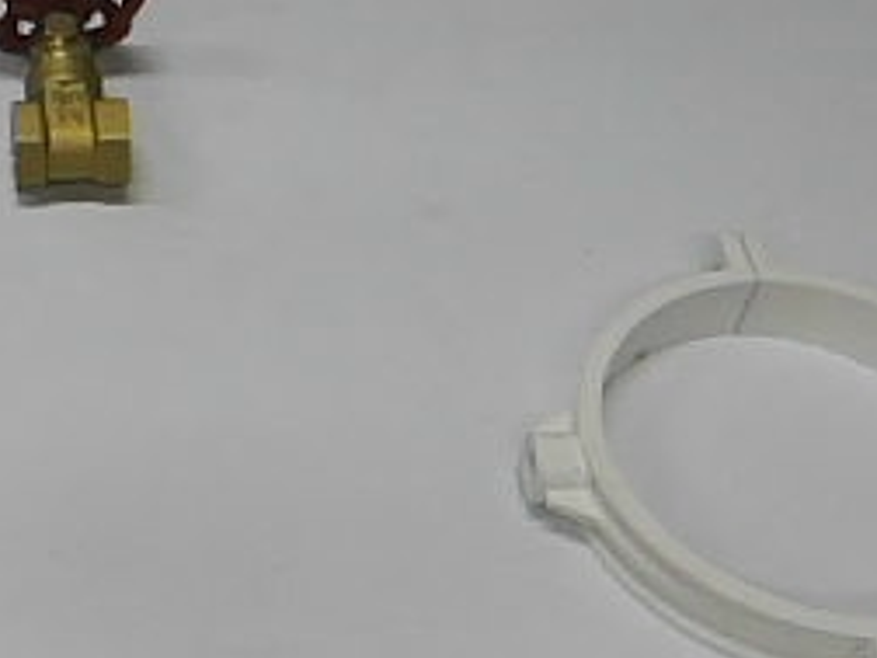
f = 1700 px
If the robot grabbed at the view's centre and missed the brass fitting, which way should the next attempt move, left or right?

left

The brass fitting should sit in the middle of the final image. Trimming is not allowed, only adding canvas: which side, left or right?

left

